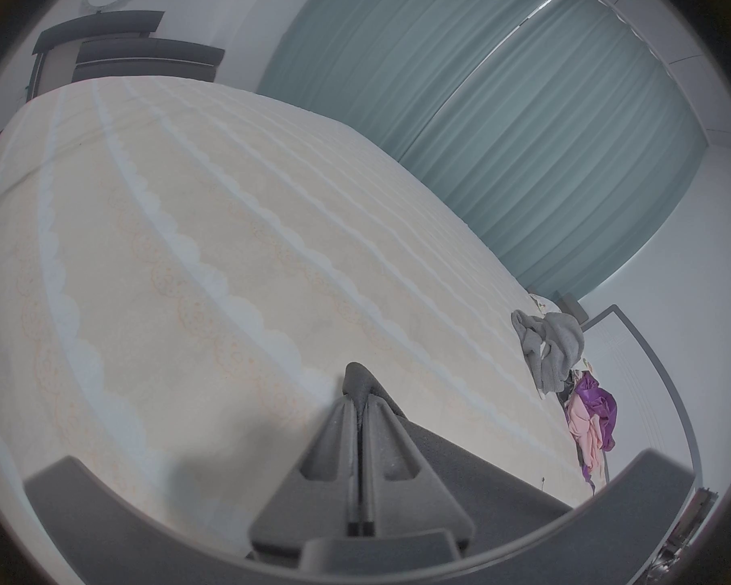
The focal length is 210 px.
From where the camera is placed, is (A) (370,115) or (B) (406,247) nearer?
(B) (406,247)

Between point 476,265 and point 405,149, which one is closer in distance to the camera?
point 476,265

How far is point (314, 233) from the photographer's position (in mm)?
180

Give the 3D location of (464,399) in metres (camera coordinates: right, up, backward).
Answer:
(0.089, -0.095, -0.164)

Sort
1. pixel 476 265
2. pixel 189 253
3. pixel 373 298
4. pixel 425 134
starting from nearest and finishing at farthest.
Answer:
pixel 189 253 < pixel 373 298 < pixel 476 265 < pixel 425 134

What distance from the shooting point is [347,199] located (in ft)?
0.89

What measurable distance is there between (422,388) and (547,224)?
1.62 metres

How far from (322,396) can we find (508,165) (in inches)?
62.62

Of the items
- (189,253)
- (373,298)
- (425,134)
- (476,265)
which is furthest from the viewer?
(425,134)

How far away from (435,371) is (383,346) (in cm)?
5.6

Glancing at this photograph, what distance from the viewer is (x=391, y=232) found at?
0.931ft

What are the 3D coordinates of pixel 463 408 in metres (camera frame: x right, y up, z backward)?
(0.085, -0.099, -0.156)

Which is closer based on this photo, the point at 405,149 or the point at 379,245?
the point at 379,245

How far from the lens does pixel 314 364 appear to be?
0.11 metres

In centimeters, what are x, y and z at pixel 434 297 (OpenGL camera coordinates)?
(8.2, -0.6, -24.2)

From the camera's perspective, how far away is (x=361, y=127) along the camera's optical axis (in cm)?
128.2

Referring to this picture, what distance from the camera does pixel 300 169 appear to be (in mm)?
248

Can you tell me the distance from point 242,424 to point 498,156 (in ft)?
5.31

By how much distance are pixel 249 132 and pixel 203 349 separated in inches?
13.00

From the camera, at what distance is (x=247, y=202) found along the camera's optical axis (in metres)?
0.15

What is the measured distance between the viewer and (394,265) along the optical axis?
231 mm

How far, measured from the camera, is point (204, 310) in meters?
0.09

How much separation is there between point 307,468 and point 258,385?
4.9cm
